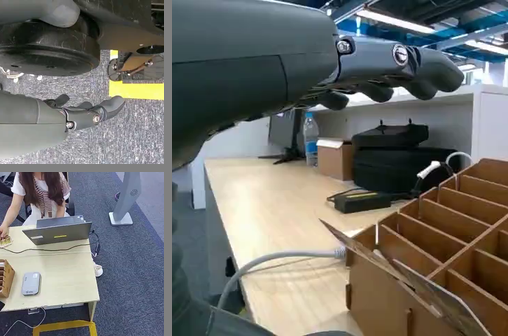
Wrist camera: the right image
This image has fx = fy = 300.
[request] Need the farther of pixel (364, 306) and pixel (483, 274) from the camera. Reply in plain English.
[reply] Of pixel (364, 306) and pixel (483, 274), the one farther from the camera is pixel (364, 306).
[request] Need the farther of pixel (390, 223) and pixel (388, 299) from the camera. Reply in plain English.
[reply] Of pixel (390, 223) and pixel (388, 299), the one farther from the camera is pixel (390, 223).
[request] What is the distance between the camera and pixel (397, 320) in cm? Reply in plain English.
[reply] In this image, the depth of pixel (397, 320) is roughly 20.9 cm.
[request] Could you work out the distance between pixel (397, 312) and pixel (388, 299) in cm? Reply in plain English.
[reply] Pixel (397, 312) and pixel (388, 299) are 1.4 cm apart.
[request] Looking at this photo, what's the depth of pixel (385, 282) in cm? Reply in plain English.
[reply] The depth at pixel (385, 282) is 22.2 cm.
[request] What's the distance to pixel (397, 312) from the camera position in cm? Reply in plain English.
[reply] From the lens, pixel (397, 312) is about 20.7 cm away.
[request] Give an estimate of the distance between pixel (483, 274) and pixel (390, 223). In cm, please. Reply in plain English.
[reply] The actual distance between pixel (483, 274) and pixel (390, 223) is close to 11.9 cm.
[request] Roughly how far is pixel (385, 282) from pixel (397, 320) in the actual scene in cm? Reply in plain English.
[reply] distance from pixel (385, 282) to pixel (397, 320) is roughly 2.7 cm
